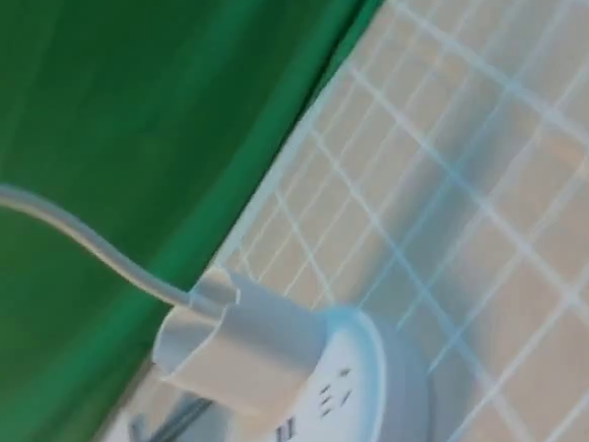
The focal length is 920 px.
<question>The surface at (24, 323) or the surface at (574, 77): which one is farther away from the camera?</question>
<answer>The surface at (24, 323) is the farther one.</answer>
<question>Compare the surface at (60, 385) with the surface at (212, 432): which one is closer to the camera?</question>
<answer>The surface at (212, 432), by the look of it.</answer>
<question>What distance separates the surface at (97, 122) from the camera (inches)?</question>
<answer>It's roughly 24.1 inches from the lens.</answer>
<question>Report the depth value at the surface at (429, 252). In inches, please.</question>
<answer>The camera is 18.1 inches from the surface at (429, 252).</answer>
